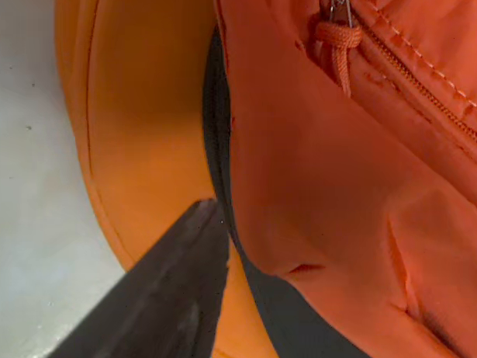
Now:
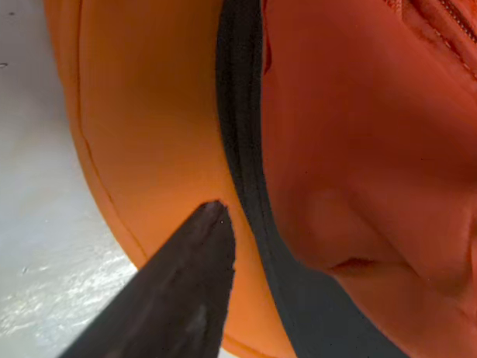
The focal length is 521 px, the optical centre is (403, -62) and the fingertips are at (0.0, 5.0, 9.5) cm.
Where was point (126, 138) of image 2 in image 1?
[130, 181]
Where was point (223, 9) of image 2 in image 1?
[207, 67]
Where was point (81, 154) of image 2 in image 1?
[93, 199]
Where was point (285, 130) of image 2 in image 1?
[247, 165]
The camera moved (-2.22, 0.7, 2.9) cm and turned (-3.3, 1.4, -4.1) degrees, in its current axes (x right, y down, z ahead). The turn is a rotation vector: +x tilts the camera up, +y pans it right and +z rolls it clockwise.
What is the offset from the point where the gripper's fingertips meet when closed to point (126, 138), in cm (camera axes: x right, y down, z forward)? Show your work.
Same point in image 1: (130, 181)
Lens distortion: small
With the camera's turn undone = (130, 181) rotated by (3.3, -1.4, 4.1) degrees = (105, 128)
Shift in x = 105 - 126 = -21 px
Pixels from centre = 105 - 403 = -298 px
Depth = (focal length * move right - pixels from centre * move ahead) / shift = (521 * (-2.22) - (-298) * 2.9) / (-21) = (-1156.62 - (-864.2)) / (-21) = -292.42 / (-21) = 13.9 cm
Right of the camera: about -7.4 cm
Down from the camera: about 5.0 cm
Offset = (right, down, depth) - fingertips = (-7.4, 5.0, 13.9) - (0.0, 5.0, 9.5) = (-7.4, 0.0, 4.4) cm
Between the fingers? no
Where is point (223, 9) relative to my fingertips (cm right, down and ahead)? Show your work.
Same point in image 1: (207, 67)
Lens distortion: small
With the camera's turn undone = (207, 67) rotated by (3.3, -1.4, 4.1) degrees = (187, 22)
Shift in x = 187 - 223 = -36 px
Pixels from centre = 187 - 403 = -216 px
Depth = (focal length * move right - pixels from centre * move ahead) / shift = (521 * (-2.22) - (-216) * 2.9) / (-36) = (-1156.62 - (-626.4)) / (-36) = -530.22 / (-36) = 14.7 cm
Right of the camera = (x - centre x) * depth / focal length = (223 - 403) * 14.7 / 521 = -5.1 cm
Down from the camera = (y - centre y) * depth / focal length = (9 - (-62)) * 14.7 / 521 = 2.0 cm
Offset = (right, down, depth) - fingertips = (-5.1, 2.0, 14.7) - (0.0, 5.0, 9.5) = (-5.1, -3.0, 5.2) cm
Between the fingers? no
